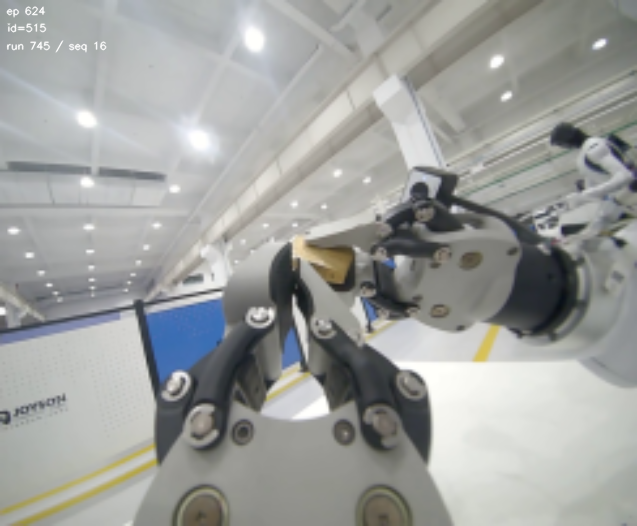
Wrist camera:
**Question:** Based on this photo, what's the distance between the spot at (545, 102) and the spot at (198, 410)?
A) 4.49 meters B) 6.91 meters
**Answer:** B) 6.91 meters

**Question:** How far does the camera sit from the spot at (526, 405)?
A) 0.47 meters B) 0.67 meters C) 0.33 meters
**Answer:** C) 0.33 meters

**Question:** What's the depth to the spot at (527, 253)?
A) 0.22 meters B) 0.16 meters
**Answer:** B) 0.16 meters

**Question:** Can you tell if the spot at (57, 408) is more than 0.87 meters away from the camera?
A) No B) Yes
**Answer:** B) Yes

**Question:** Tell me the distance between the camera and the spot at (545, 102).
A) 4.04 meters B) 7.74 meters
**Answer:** A) 4.04 meters

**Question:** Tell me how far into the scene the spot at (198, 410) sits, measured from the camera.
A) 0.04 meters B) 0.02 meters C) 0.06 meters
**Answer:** C) 0.06 meters

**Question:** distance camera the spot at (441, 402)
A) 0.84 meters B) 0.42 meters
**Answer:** B) 0.42 meters

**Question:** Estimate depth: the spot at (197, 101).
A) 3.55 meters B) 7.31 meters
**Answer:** A) 3.55 meters

